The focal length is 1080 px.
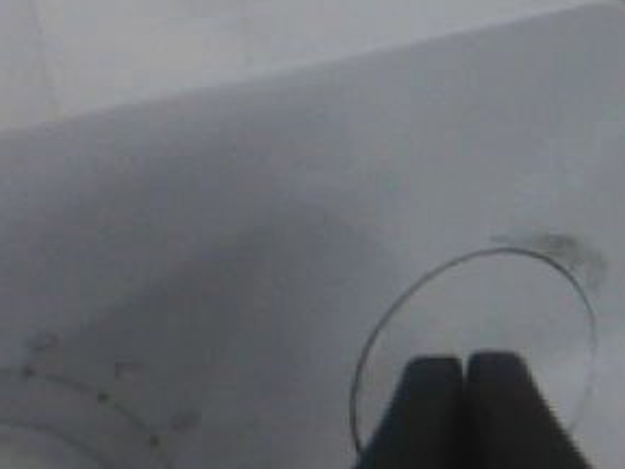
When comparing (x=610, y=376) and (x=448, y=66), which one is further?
(x=610, y=376)

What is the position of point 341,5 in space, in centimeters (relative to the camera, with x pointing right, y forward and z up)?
(0.4, 14.3, 3.0)

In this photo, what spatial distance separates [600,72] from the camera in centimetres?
13.1

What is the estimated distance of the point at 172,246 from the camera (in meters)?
0.117

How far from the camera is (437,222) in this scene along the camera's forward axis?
12.9 centimetres

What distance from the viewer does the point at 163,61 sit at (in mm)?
126

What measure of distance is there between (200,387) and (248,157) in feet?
0.085

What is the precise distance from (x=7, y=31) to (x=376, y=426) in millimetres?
79

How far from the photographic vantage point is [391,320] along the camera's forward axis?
13.0 cm

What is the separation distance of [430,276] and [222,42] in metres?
0.038

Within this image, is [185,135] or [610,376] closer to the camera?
[185,135]

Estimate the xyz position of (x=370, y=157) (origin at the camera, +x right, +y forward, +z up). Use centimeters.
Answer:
(0.6, 12.3, 0.9)

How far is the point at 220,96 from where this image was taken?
115 millimetres

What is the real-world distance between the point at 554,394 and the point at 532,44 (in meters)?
0.047

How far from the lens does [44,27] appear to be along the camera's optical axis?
5.83 inches

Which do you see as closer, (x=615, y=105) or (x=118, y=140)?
(x=118, y=140)

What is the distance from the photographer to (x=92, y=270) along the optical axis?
0.115m

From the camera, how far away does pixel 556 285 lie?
138mm

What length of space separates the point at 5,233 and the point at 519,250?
6.0 cm

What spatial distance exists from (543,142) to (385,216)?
2.3 cm

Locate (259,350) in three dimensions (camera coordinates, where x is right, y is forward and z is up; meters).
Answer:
(-0.006, 0.125, -0.013)
